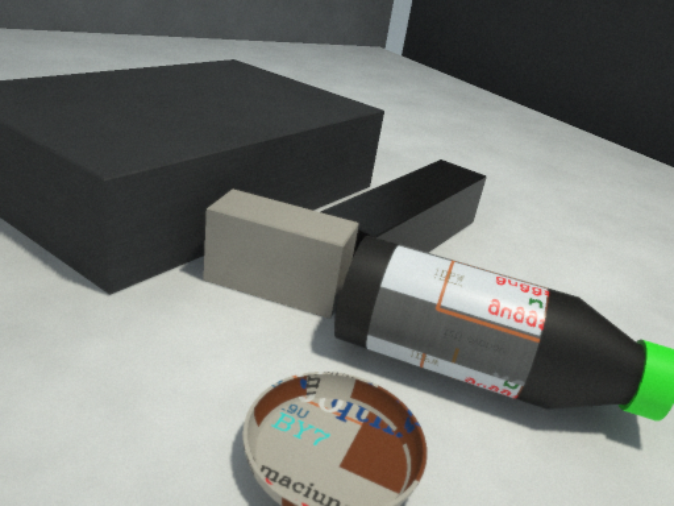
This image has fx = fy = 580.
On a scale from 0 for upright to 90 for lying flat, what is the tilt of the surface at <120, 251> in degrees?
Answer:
approximately 0 deg
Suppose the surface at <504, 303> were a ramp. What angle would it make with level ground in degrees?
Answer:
approximately 29 deg
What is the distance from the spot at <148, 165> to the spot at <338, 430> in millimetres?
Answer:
approximately 144 mm
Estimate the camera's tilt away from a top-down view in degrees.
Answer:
approximately 61 deg
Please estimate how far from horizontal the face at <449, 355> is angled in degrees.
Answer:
approximately 85 deg
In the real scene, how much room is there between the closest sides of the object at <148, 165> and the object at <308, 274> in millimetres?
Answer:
approximately 9 mm
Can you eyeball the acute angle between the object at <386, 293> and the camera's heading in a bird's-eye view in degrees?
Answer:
approximately 76 deg
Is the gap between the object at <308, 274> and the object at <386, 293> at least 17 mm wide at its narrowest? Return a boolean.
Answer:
false
